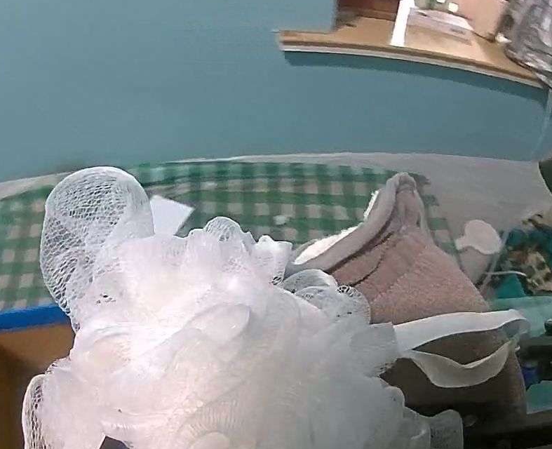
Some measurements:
depth of the spot at pixel (424,285)
Use mm.
158
what is distance of the spot at pixel (502,287) to the camera
Use mm.
1266
Work out whether the spot at pixel (357,240) or the spot at pixel (264,423) is the more distant one.
spot at pixel (357,240)
